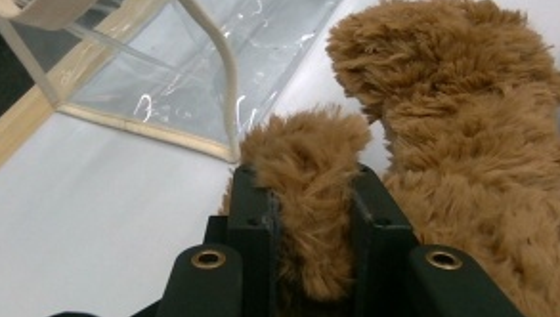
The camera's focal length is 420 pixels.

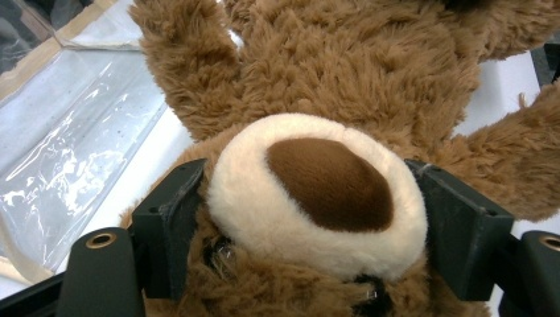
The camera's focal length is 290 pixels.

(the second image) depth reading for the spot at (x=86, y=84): 308 mm
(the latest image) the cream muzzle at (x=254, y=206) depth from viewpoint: 78 mm
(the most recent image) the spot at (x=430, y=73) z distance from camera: 125 mm
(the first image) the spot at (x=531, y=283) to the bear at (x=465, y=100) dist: 94 mm
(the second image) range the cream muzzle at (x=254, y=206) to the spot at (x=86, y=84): 320 mm
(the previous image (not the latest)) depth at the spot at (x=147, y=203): 303 mm
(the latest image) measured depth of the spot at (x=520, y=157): 95 mm
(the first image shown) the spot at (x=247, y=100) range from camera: 351 mm
